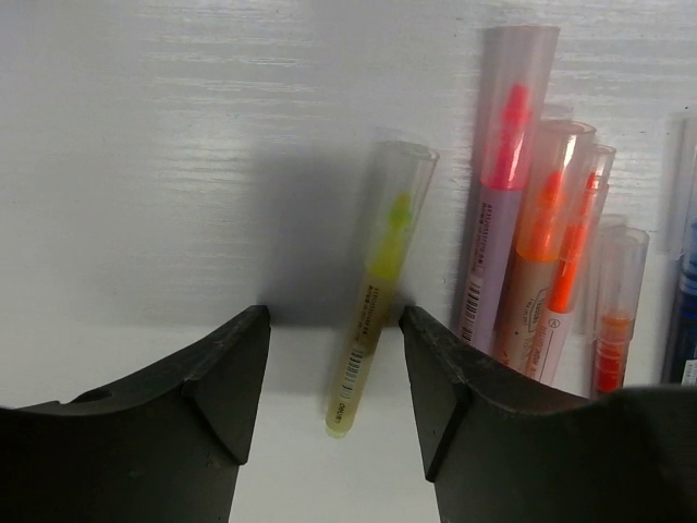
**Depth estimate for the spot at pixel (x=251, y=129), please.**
Close to 11.6 centimeters.

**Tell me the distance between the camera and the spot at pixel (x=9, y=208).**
The depth is 13.0 centimeters.

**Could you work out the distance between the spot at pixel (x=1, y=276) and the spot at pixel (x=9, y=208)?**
Roughly 2.9 centimeters in a straight line.

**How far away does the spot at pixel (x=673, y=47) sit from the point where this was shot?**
10.3 centimeters from the camera.

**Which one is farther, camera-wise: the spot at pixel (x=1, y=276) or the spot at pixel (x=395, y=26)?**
The spot at pixel (x=1, y=276) is farther.

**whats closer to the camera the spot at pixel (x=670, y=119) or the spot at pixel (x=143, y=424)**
The spot at pixel (x=143, y=424) is nearer.

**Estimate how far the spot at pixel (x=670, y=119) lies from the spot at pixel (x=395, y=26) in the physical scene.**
~7.7 centimeters

